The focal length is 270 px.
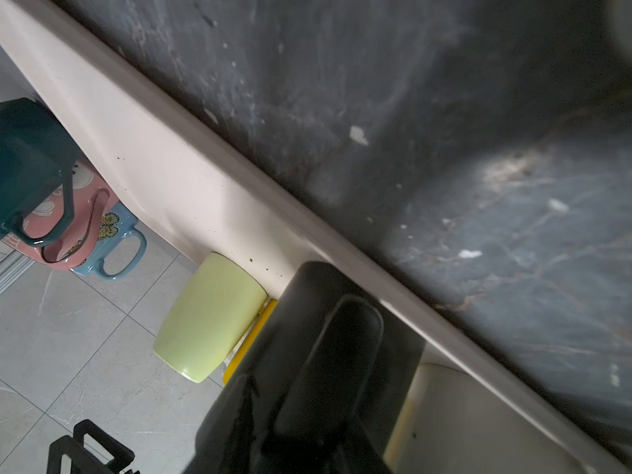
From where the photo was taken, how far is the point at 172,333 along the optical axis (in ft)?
0.774

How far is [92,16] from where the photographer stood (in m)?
0.091

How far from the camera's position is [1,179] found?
200 mm

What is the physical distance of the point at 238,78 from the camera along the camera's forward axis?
7.8 centimetres

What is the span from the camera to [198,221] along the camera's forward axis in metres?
0.220

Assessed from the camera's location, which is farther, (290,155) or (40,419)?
(40,419)

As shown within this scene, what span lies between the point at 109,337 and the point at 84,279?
0.161 m

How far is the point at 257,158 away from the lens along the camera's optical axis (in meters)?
0.106

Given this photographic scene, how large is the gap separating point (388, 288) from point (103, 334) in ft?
2.658

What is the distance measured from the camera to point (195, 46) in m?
0.077

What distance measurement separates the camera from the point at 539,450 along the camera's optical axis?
0.414 ft

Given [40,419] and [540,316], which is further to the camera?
[40,419]

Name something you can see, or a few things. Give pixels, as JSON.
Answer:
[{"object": "black mug", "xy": [294, 328]}]

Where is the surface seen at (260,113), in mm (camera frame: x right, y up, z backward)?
(-19, 38, -85)

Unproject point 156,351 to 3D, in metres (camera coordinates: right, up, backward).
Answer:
(-0.150, -0.100, -0.233)

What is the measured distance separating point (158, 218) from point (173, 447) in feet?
2.064

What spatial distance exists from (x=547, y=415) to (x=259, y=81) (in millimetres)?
161

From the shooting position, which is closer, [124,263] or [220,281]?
[220,281]
